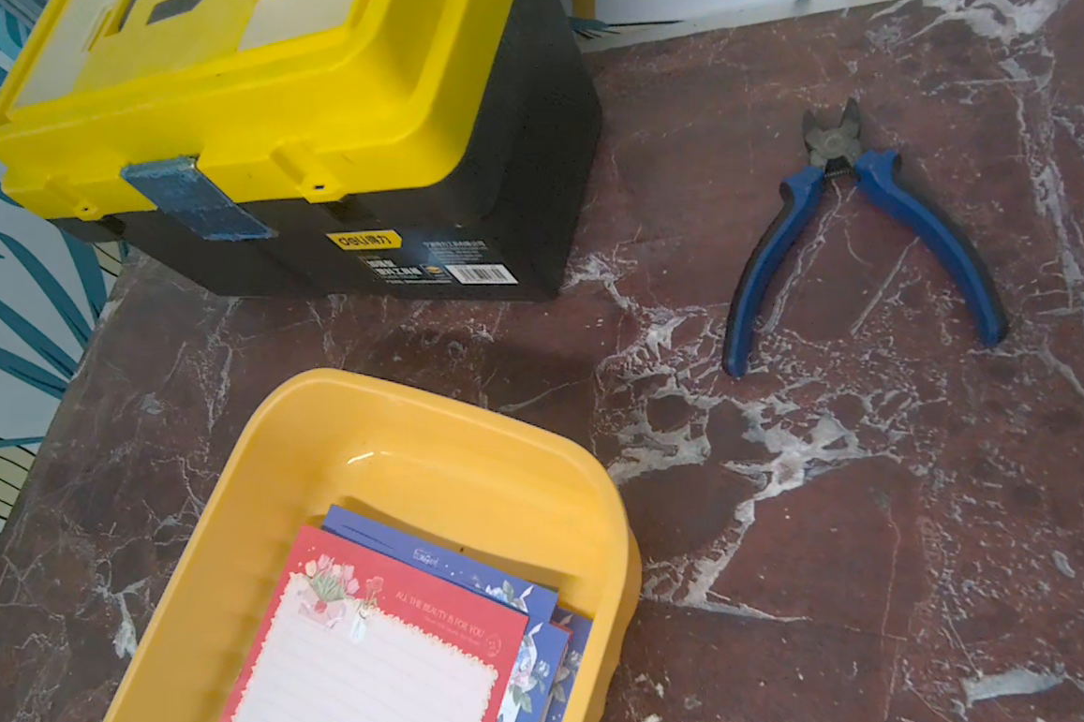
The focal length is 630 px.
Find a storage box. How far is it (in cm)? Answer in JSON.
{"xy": [298, 95], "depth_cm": 26.6}
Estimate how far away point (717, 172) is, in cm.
37.7
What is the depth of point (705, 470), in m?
0.321
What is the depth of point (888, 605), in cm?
27.0
